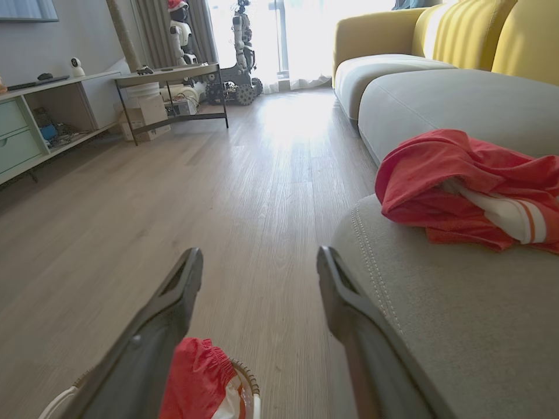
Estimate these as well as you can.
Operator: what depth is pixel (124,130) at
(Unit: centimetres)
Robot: Looks like 228.9 cm.
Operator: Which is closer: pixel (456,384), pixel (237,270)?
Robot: Pixel (456,384) is the nearer one.
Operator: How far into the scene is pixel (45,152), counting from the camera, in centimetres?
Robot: Maybe 159.9 cm.
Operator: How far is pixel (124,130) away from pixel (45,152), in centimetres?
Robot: 76.6 cm
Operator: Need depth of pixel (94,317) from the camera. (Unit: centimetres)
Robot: Roughly 74.2 cm from the viewpoint.
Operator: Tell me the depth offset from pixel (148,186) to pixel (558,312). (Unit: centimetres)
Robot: Close to -126.1 cm.
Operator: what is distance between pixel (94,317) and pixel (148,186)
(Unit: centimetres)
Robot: Around 88.1 cm.
